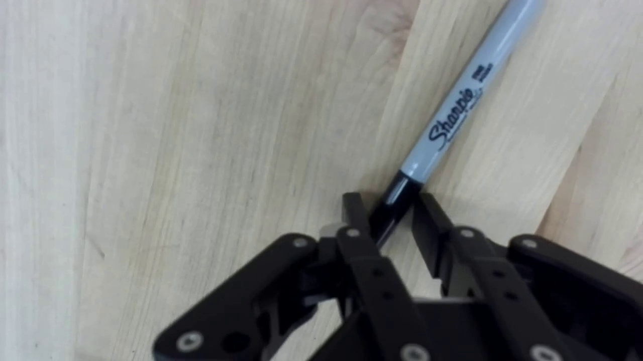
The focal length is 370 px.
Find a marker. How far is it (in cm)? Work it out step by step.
Pixel: (447, 118)
Edges: (437, 108), (462, 124)
Size in pixels = √((462 − 437)² + (124 − 108)²) = 30 px
Real size ≈ 1.2 cm
Depth = focal length × real size ÷ size in pixels = 370 × 1.2 ÷ 30 = 14.8 cm
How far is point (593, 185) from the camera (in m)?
0.165
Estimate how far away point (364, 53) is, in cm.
15.5
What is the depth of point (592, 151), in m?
0.161
